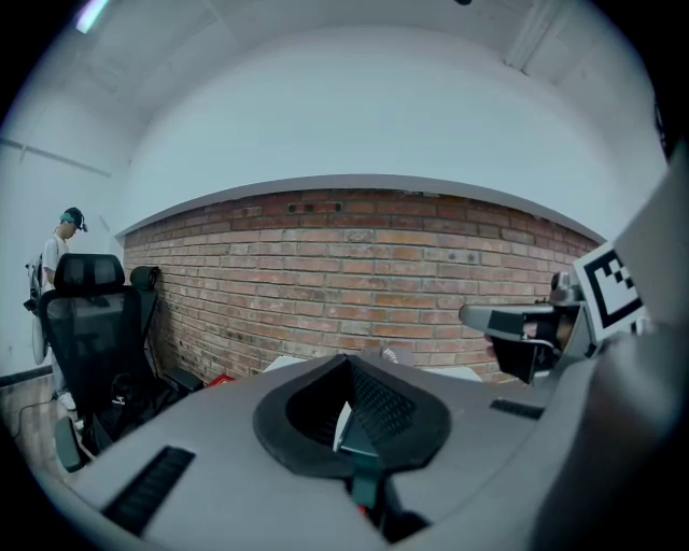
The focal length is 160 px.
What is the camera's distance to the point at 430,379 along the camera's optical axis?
0.231 feet

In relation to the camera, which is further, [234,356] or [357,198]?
[234,356]

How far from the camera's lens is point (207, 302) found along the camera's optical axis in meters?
0.714

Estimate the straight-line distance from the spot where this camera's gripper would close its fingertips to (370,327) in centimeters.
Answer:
51.5

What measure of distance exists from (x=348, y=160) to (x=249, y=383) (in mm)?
582

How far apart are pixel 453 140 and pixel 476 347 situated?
803 millimetres

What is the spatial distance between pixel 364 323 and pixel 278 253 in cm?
44.8

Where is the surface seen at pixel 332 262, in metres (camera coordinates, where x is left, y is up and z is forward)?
(0.046, 0.051, 0.614)

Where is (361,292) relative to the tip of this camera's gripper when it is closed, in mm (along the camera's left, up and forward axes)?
(-55, -9, 489)

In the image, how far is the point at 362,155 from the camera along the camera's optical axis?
1.486 feet

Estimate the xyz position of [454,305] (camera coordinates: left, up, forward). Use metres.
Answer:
(-0.426, -0.114, 0.551)

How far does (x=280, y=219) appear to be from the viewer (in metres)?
0.643

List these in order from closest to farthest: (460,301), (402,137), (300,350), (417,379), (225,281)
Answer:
(417,379) → (402,137) → (460,301) → (300,350) → (225,281)

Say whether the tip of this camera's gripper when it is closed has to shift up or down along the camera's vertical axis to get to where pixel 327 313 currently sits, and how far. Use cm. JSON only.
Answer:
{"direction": "down", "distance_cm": 9.5}

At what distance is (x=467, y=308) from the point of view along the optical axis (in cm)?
15.4

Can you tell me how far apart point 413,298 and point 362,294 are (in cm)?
19.4

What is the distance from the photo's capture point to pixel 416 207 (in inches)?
22.31

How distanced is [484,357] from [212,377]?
1447mm

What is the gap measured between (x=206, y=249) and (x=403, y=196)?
990mm

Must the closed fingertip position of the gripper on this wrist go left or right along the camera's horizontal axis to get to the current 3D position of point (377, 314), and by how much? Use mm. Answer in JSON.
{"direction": "right", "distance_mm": 116}

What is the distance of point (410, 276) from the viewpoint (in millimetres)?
574

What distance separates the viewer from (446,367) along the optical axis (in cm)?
55.3

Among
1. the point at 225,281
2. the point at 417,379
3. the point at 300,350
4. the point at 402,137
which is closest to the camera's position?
the point at 417,379

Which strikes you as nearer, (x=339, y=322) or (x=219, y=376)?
(x=339, y=322)

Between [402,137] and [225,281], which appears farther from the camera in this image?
[225,281]

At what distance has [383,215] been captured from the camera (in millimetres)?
585

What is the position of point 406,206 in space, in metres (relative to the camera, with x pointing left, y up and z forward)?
(-0.238, 0.266, 0.572)
